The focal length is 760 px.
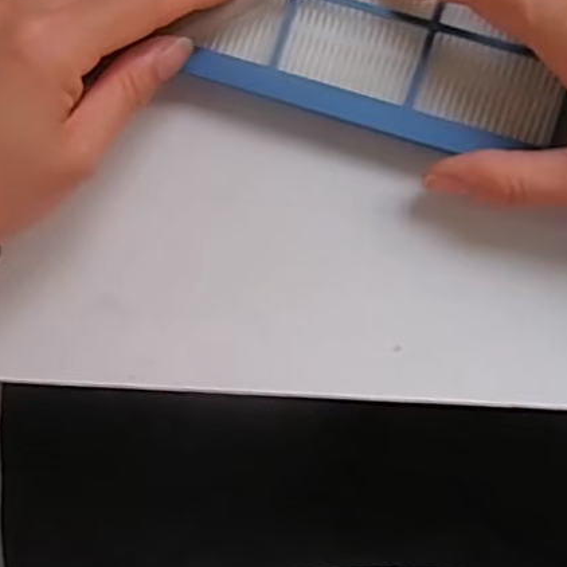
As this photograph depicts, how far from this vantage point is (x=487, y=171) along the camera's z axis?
0.925ft

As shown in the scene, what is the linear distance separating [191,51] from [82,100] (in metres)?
0.049

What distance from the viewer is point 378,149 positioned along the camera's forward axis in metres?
0.308

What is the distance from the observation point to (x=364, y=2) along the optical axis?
0.297 meters

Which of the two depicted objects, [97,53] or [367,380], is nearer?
[97,53]

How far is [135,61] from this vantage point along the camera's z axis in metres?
0.266

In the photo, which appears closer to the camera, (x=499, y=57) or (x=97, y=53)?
(x=97, y=53)

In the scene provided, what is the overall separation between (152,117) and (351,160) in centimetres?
8.2

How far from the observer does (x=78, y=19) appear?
0.240 meters

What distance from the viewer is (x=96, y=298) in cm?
31.1

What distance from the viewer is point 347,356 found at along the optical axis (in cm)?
31.9

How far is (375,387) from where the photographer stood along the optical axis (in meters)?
0.318

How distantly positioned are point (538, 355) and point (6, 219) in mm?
209

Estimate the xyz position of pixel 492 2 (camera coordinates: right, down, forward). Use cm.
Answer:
(6.7, -9.2, 25.6)

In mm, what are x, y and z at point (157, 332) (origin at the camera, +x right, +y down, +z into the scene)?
(-53, 20, 316)

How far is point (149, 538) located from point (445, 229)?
0.267 m

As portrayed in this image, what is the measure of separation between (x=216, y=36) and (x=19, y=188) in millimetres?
97

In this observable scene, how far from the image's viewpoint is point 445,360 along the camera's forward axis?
0.317 meters

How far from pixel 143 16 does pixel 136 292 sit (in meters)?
0.114

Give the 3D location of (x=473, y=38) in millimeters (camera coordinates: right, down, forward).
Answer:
(70, -93, 294)
